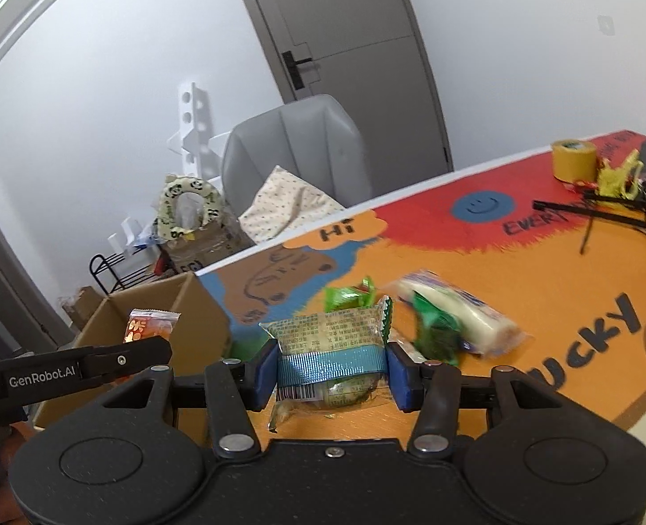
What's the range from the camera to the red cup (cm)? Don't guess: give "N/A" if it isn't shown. N/A
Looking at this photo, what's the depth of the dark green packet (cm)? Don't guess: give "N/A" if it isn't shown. 24.0 cm
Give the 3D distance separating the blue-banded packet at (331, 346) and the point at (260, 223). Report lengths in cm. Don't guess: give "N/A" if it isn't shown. 90.5 cm
